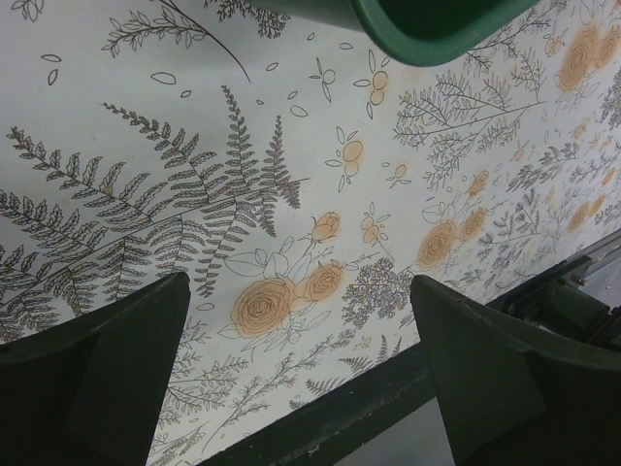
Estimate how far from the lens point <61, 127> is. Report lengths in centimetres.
Around 12 cm
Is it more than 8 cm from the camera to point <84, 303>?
Yes
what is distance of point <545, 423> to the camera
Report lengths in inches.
Around 3 in
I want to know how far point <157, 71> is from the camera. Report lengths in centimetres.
Around 13 cm
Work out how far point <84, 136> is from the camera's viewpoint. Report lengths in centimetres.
Around 13 cm
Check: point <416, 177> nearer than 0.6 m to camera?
Yes
